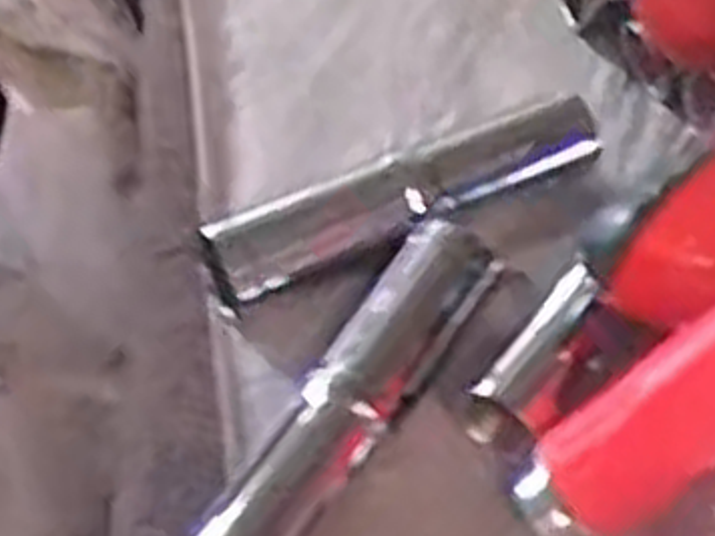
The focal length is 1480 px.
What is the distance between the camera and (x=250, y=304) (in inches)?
16.61

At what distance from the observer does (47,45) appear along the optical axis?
66.2 cm

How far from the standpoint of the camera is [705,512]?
0.370m

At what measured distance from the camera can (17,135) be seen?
0.624 metres

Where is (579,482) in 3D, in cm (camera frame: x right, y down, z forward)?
(5.5, 5.4, 36.3)

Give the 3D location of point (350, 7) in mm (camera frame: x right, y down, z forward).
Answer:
(-2, -89, 515)

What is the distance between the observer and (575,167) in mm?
454

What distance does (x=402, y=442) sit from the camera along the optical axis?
1.287ft

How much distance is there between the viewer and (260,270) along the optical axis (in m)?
0.421

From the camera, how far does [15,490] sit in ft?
2.114

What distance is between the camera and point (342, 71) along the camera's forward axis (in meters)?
0.499

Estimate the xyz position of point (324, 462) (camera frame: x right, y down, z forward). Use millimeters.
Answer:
(-8, 50, 377)
